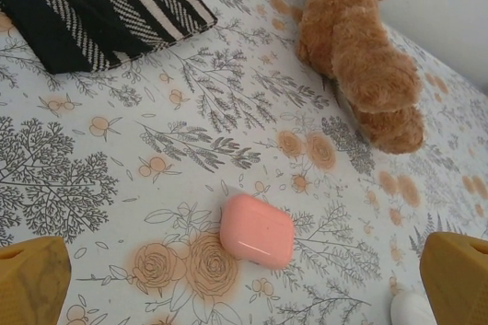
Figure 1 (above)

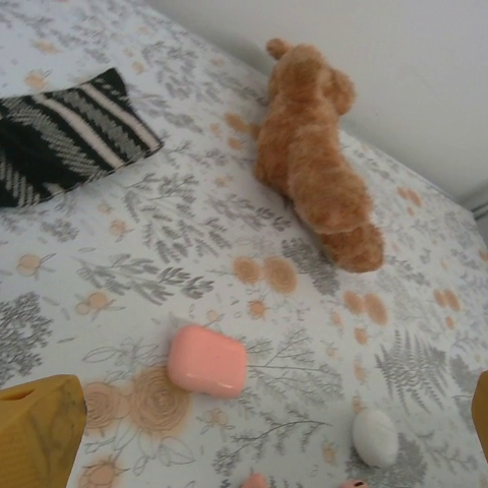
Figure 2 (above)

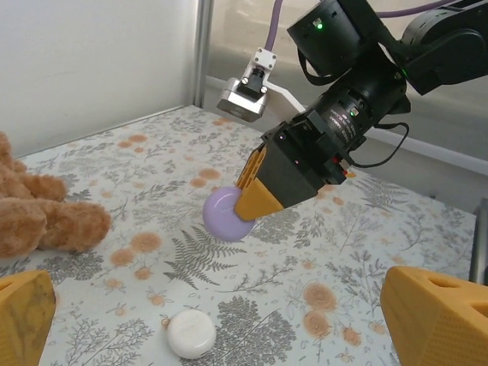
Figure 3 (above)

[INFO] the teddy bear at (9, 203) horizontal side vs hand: left
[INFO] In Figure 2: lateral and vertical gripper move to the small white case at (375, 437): right 9 centimeters; down 23 centimeters
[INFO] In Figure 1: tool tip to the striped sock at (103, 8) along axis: 21 centimeters
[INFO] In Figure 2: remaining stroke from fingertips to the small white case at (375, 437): 17 centimeters
